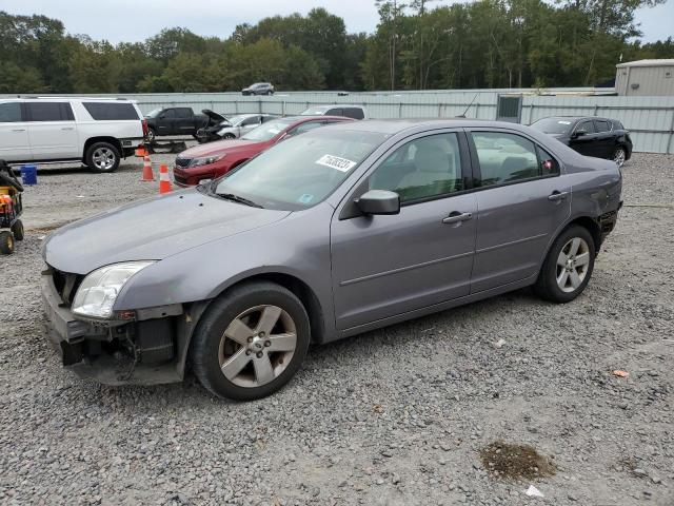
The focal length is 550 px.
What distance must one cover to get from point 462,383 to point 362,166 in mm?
1580

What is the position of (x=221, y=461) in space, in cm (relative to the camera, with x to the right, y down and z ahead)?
(-59, 106, 280)

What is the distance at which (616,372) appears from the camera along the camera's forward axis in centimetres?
376

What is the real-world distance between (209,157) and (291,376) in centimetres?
671

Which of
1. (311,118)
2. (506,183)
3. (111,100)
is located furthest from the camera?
(111,100)

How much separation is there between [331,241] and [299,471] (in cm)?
135

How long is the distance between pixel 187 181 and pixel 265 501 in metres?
7.52

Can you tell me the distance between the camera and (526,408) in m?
3.32

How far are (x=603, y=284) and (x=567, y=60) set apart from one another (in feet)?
248

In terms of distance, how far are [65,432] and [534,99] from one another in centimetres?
2196

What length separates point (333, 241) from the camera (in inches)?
135

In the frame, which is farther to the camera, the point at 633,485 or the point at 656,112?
the point at 656,112

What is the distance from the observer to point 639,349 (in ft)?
13.5

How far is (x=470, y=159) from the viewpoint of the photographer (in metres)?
4.18

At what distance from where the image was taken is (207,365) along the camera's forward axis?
10.0 ft

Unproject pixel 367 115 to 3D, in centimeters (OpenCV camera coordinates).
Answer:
(116, -533, 2133)

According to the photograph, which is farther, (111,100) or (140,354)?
(111,100)

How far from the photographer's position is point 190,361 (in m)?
3.19

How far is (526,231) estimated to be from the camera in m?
4.44

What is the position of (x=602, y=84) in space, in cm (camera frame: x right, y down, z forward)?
(2654, -1677, 5494)

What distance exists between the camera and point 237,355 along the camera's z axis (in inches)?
125

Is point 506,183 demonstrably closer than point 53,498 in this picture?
No

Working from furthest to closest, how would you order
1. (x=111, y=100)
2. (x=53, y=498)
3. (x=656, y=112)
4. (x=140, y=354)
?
(x=656, y=112)
(x=111, y=100)
(x=140, y=354)
(x=53, y=498)
